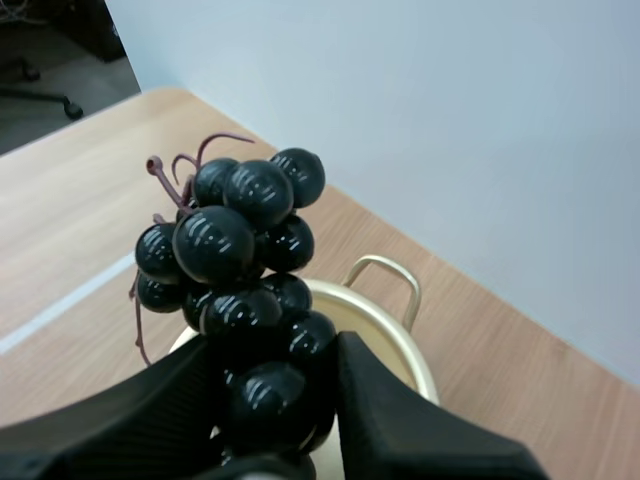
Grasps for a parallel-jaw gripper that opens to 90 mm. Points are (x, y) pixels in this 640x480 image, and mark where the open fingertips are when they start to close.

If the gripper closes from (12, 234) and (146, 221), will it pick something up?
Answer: No

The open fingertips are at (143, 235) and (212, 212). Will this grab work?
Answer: Yes

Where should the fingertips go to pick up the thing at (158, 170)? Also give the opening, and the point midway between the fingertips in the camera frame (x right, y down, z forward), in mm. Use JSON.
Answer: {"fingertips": [[151, 237], [209, 208]], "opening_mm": 28, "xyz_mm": [-63, -10, 173]}

